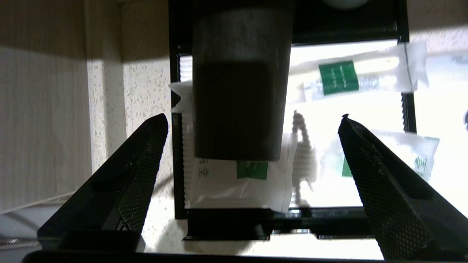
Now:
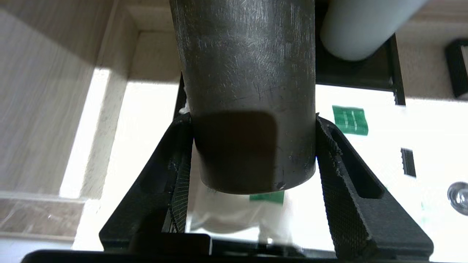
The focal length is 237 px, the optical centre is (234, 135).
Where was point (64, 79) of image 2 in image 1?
[61, 85]
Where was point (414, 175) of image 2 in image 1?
[414, 128]
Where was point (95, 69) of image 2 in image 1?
[88, 63]
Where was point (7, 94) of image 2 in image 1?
[19, 119]
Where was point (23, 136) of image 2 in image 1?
[46, 150]
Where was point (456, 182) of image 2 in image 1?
out of view
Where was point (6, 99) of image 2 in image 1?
[20, 125]
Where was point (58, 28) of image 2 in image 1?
[38, 37]
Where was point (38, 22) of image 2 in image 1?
[17, 38]
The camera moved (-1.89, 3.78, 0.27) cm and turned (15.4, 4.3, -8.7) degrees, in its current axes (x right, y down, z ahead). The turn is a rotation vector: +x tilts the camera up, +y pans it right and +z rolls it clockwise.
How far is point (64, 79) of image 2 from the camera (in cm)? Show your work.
Same point in image 1: (61, 85)
Lens distortion: small
Corrected for the turn = (61, 85) rotated by (-15.4, -4.3, 8.7) degrees = (44, 121)
Disparity in y = 121 - 79 = 42 px
Pixels from centre = 121 - 135 = -14 px
Depth = (focal length * move down - pixels from centre * move ahead) / disparity = (237 * 3.78 - (-14) * 0.27) / 42 = (895.86 - (-3.78)) / 42 = 899.64 / 42 = 21.4 cm
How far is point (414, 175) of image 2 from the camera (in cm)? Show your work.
Same point in image 1: (414, 128)
Lens distortion: small
Corrected for the turn = (414, 128) rotated by (-15.4, -4.3, 8.7) degrees = (389, 217)
Disparity in y = 217 - 175 = 42 px
Pixels from centre = 217 - 135 = 82 px
Depth = (focal length * move down - pixels from centre * move ahead) / disparity = (237 * 3.78 - 82 * 0.27) / 42 = (895.86 - 22.14) / 42 = 873.72 / 42 = 20.8 cm
